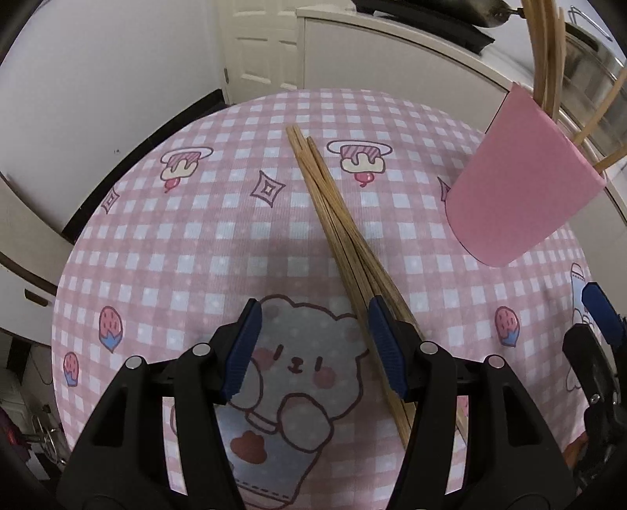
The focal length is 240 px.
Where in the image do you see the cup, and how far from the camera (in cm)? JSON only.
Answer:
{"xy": [521, 188], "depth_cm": 9.1}

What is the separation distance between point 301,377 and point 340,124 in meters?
0.200

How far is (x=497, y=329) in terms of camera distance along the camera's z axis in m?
0.122

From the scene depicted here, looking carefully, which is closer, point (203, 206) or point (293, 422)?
point (293, 422)

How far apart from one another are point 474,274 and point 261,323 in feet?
0.461

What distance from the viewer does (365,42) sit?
300 mm

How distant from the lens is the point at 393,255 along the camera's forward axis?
14.5 cm

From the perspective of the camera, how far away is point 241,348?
3.29 inches

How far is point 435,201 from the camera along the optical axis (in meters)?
0.166

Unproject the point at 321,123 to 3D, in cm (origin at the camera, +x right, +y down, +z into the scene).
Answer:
(0.6, -10.8, 20.2)

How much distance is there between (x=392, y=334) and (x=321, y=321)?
0.048 m

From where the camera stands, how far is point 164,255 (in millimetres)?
139

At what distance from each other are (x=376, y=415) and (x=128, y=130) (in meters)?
1.520

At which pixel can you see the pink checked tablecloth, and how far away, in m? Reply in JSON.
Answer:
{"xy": [176, 243], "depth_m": 0.143}

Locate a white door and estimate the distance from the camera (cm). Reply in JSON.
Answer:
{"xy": [258, 47], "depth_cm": 91.0}

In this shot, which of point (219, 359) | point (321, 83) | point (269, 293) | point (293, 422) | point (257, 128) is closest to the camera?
point (219, 359)

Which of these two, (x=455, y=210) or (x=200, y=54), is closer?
(x=455, y=210)

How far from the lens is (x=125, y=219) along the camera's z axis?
0.151 m

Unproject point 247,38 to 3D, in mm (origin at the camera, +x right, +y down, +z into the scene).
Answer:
(-351, -1042, 878)

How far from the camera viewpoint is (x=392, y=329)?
88 mm
